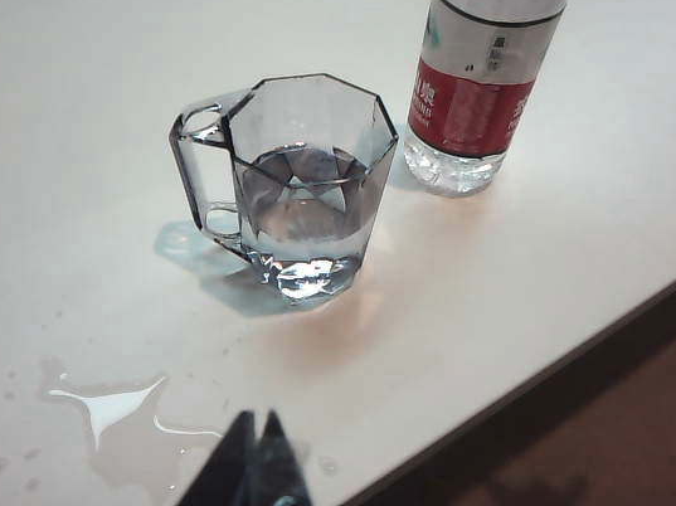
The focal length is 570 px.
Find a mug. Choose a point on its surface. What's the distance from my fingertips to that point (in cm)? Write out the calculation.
Where the fingertips would meet: at (258, 434), depth ≈ 9.5 cm
Mug: at (310, 140), depth ≈ 30.6 cm
Ahead = object depth - fingertip depth = 30.6 - 9.5 = 21.1 cm
Right of the fingertips ≈ 0.7 cm
Down from the fingertips ≈ -7.3 cm
Total distance = √(ahead² + right² + down²) = √(21.1² + 0.7² + (-7.3)²) = 22.3 cm
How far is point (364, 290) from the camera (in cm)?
32.4
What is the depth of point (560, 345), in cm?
30.5
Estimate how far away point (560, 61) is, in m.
0.48
